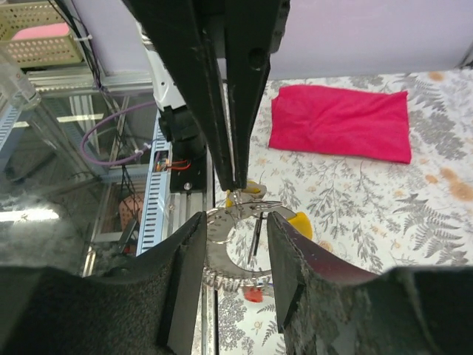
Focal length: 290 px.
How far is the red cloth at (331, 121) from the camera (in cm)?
62.7
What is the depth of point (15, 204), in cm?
54.7
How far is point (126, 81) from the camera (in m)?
0.757
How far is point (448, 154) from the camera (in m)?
0.592
